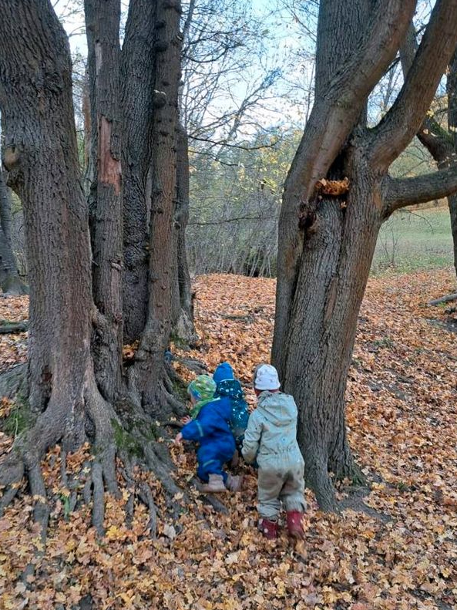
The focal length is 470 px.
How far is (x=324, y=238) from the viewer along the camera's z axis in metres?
4.86

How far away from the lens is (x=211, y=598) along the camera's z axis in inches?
132

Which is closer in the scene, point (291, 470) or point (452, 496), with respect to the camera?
point (291, 470)

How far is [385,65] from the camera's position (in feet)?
14.9

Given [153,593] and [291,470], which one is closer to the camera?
[153,593]

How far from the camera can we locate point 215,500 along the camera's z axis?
4.36 metres

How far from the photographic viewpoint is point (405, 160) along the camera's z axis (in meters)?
21.4

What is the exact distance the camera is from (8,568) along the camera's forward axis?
308 cm

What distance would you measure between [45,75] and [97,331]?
2225 mm

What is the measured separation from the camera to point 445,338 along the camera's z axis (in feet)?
34.6

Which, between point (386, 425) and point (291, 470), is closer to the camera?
point (291, 470)

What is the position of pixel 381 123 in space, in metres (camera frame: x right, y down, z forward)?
(1.56, -1.85, 4.89)

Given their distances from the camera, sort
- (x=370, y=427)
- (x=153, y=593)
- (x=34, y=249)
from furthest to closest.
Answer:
(x=370, y=427) > (x=34, y=249) > (x=153, y=593)

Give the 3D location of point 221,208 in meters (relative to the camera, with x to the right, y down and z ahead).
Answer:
(-0.29, -4.04, 19.96)

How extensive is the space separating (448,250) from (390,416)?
2415cm

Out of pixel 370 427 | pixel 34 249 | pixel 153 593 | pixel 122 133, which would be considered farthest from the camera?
pixel 370 427

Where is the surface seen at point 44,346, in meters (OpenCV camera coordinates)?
(-1.70, 0.38, 4.32)

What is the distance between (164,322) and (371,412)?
3.58 meters

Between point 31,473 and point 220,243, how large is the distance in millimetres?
17183

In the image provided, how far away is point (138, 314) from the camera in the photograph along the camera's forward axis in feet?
17.3

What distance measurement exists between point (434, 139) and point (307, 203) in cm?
738

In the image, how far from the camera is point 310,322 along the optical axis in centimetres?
492

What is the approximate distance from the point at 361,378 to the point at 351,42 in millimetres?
4992
